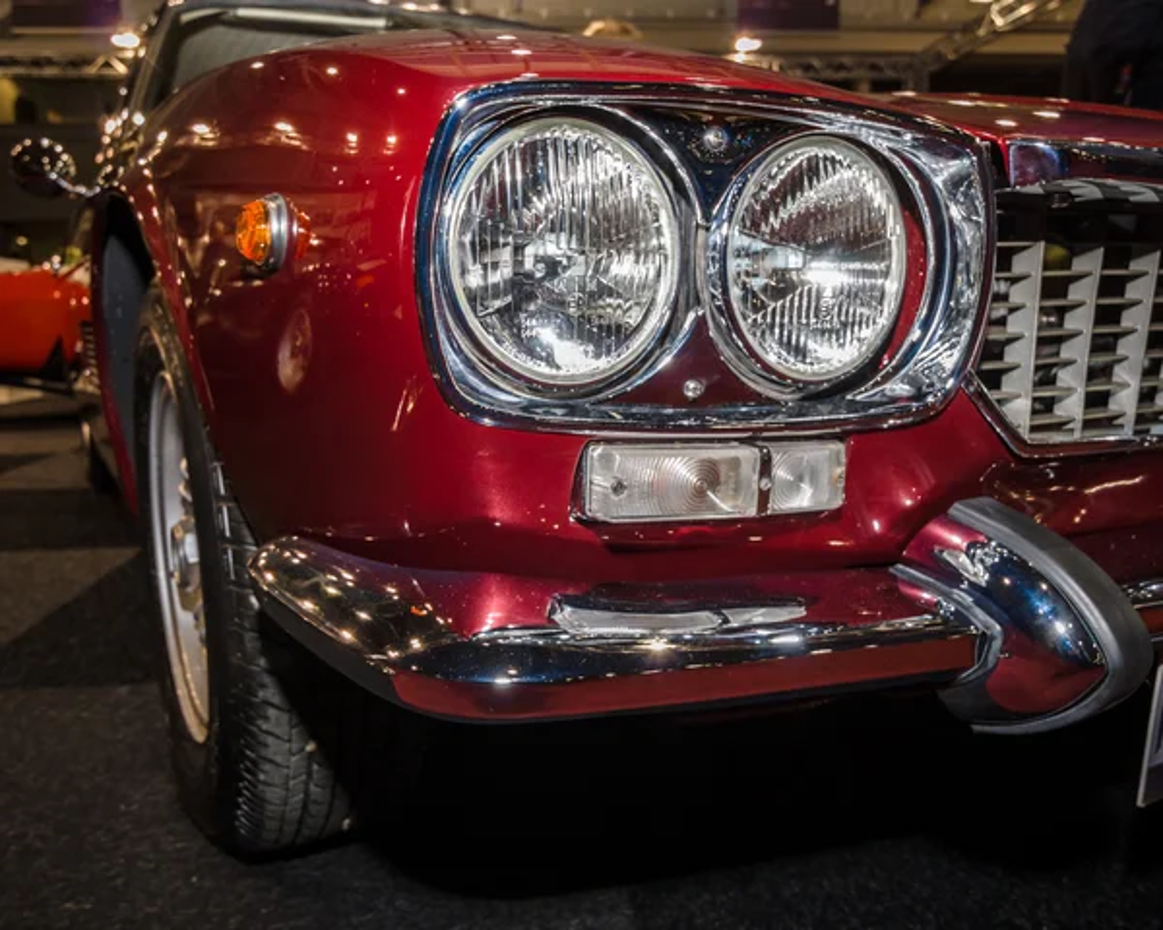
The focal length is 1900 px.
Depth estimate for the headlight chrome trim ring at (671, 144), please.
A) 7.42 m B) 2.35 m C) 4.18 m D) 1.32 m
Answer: D
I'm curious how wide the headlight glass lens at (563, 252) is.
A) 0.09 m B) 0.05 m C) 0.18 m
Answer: C
